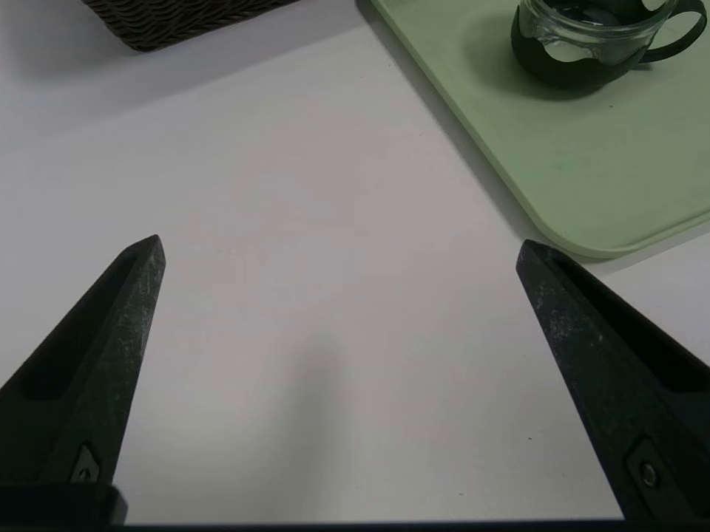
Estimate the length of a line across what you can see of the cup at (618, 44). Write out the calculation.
Physical span ~ 9.7 cm
Edge pixels: (512, 44), (690, 44)
Apparent span = 690 - 512 = 178 px
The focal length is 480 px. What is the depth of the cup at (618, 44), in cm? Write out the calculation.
Distance = focal length * physical span / apparent span = 480 * 9.7 / 178 = 26.2 cm
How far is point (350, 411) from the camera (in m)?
0.218
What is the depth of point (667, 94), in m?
0.274
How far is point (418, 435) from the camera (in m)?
0.210
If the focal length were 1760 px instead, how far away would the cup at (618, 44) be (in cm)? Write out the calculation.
Distance = focal length * physical span / apparent span = 1760 * 9.7 / 178 = 95.9 cm
